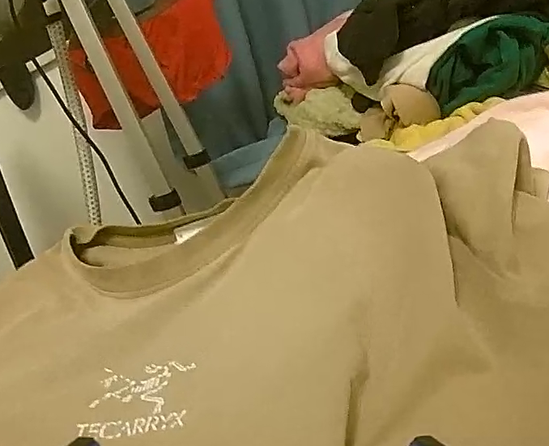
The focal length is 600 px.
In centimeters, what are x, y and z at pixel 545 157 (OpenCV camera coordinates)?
(17.0, -4.6, 35.5)

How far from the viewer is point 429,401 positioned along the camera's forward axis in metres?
0.22

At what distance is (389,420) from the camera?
217 millimetres

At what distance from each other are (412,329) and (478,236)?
2.42 inches

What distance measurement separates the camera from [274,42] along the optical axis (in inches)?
53.02

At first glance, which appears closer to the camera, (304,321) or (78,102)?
(304,321)

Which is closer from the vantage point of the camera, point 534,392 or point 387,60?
point 534,392

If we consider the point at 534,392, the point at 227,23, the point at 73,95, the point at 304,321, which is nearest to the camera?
the point at 534,392

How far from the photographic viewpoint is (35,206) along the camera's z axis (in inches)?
59.28

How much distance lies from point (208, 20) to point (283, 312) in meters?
0.90

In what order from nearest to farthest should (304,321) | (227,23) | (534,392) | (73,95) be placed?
(534,392) < (304,321) < (73,95) < (227,23)

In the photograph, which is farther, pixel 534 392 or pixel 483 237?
pixel 483 237

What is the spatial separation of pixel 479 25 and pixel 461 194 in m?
0.73

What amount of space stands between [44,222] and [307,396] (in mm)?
1429

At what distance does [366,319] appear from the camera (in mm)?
264

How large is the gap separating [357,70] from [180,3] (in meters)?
0.33

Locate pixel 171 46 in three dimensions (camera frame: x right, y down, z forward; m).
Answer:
(-0.181, -0.321, 1.046)

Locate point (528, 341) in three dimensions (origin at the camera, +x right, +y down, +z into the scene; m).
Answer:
(0.102, 0.045, 0.224)

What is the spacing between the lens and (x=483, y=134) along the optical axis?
32.7 centimetres

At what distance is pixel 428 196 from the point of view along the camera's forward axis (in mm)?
302

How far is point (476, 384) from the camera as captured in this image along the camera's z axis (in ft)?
0.72

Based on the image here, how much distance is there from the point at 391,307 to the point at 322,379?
49mm

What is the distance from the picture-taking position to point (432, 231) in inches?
11.23
